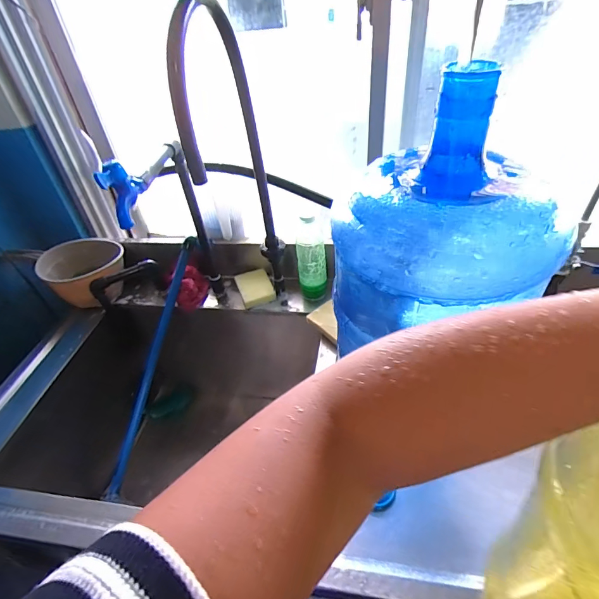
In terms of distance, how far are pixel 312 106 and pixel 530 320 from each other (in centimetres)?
71.7

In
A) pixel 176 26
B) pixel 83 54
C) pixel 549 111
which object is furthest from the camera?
pixel 83 54

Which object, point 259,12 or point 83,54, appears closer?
point 259,12

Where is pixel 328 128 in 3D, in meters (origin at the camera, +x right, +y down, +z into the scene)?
(0.061, -0.364, 0.788)

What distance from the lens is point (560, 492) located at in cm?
26.4

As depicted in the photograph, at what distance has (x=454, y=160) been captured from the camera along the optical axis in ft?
1.210

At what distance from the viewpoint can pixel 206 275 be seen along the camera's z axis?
0.865 m

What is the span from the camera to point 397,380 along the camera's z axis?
0.588ft

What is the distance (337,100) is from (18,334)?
905mm

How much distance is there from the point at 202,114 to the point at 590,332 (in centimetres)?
70.3

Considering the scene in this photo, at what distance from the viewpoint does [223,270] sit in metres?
0.897

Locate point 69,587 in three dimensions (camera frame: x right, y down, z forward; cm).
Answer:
(-7.9, 9.9, 12.7)

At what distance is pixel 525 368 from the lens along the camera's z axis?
0.554 ft

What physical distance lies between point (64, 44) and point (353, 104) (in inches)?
24.70

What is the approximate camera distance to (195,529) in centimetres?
14.5

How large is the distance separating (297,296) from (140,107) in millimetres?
616

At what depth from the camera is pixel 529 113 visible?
2.213ft

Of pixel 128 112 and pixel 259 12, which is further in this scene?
pixel 128 112

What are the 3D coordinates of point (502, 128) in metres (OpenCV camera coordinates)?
(0.382, -0.322, 0.696)

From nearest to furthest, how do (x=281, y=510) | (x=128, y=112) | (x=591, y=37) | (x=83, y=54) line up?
1. (x=281, y=510)
2. (x=591, y=37)
3. (x=83, y=54)
4. (x=128, y=112)

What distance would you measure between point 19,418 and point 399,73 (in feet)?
3.040

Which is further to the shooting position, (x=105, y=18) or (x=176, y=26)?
(x=105, y=18)

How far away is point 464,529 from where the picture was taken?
52.3 cm
